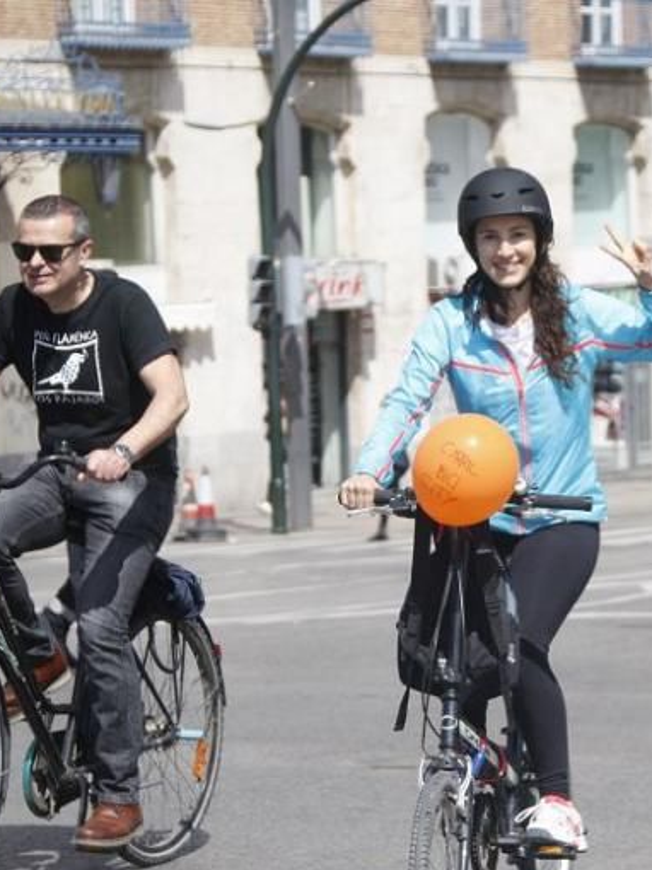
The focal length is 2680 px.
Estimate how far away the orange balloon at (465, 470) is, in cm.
621.1
